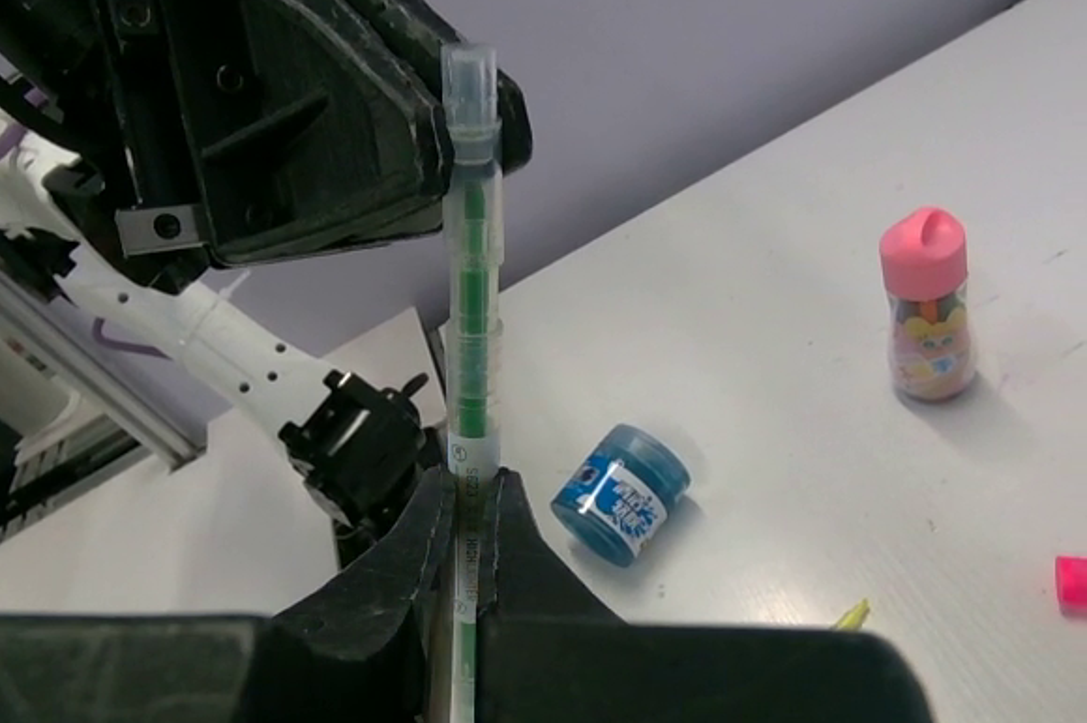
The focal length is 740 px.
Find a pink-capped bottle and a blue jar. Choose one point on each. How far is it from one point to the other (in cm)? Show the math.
Pink-capped bottle: pixel (923, 250), depth ~ 39.0 cm
Blue jar: pixel (630, 482), depth ~ 45.8 cm
Difference across the image ~ 19.6 cm
Depth difference = 45.8 - 39.0 = 6.8 cm
Straight-line distance = sqrt(difference across the image**2 + depth difference**2) = sqrt(19.6**2 + 6.8**2) = 20.7 cm
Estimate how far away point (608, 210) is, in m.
0.79
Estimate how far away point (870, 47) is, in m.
0.75
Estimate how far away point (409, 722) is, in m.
0.06
